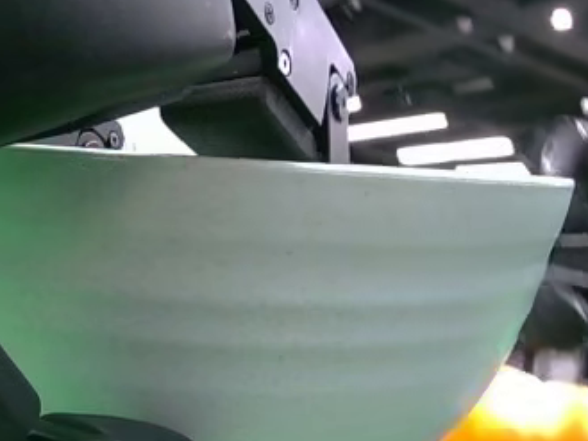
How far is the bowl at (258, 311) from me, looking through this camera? 9.8 centimetres
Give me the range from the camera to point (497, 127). 590.1 centimetres
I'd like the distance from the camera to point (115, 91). 6.3 centimetres
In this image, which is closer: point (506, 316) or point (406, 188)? point (406, 188)
